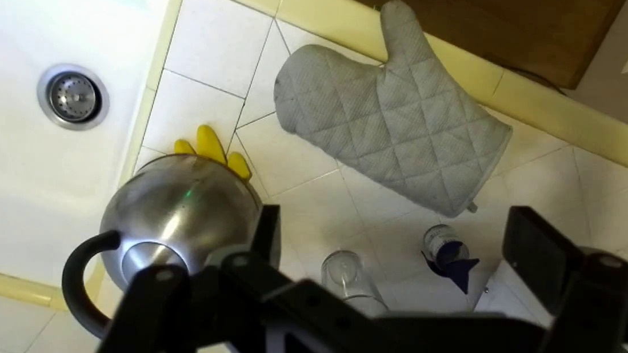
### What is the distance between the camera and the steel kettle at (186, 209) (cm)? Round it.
46 cm

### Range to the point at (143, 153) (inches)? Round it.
22 in

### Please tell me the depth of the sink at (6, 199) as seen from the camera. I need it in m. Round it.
0.58 m

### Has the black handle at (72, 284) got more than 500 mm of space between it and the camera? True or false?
false

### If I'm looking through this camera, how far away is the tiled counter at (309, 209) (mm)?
607 mm

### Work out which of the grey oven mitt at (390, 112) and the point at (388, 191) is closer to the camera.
the grey oven mitt at (390, 112)

